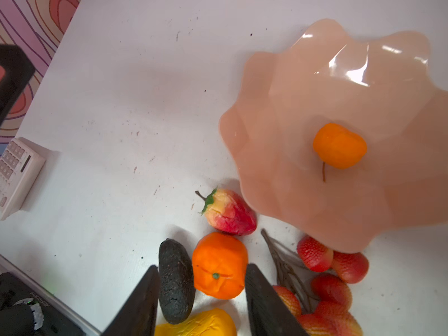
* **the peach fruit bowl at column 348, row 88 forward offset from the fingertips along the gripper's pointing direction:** 210 mm
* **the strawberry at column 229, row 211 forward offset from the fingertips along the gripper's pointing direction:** 125 mm
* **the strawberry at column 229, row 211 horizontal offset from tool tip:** 39 mm to the right
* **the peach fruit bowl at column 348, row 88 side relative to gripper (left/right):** right
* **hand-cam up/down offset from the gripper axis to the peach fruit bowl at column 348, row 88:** 62 mm up
